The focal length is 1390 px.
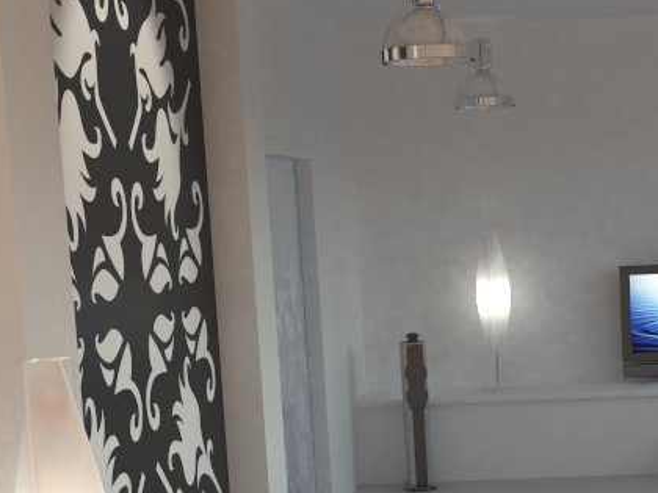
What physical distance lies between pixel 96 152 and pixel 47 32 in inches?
39.0

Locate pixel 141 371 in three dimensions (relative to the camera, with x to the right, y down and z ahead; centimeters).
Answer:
(-76, 52, 583)

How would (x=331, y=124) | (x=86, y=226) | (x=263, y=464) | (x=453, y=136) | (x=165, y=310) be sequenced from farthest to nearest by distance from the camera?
(x=453, y=136) → (x=331, y=124) → (x=263, y=464) → (x=165, y=310) → (x=86, y=226)

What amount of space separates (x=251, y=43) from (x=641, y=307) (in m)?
4.64

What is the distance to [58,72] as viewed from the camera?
16.9ft

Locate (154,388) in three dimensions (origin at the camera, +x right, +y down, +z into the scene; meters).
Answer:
(-0.73, 0.60, 5.97)

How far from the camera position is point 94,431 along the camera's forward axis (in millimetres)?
5261

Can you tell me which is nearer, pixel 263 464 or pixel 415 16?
pixel 415 16

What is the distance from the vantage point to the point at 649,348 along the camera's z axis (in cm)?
1058

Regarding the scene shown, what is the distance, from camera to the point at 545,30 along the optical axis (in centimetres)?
1087

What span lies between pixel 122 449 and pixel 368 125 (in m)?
5.99

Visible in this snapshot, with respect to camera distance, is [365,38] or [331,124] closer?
[331,124]

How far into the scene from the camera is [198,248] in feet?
22.1

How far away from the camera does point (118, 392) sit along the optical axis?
5.54 m

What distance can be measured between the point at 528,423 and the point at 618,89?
8.87 ft

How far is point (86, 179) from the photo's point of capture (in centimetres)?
536

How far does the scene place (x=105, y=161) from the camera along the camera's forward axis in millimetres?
5574

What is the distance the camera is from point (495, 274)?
10640mm

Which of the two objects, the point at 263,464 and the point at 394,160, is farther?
the point at 394,160

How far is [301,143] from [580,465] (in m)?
3.31

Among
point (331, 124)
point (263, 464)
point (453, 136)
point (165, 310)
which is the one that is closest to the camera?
point (165, 310)

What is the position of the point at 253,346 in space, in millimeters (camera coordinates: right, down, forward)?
(-371, 498, 6968)

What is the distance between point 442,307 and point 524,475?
1533 mm
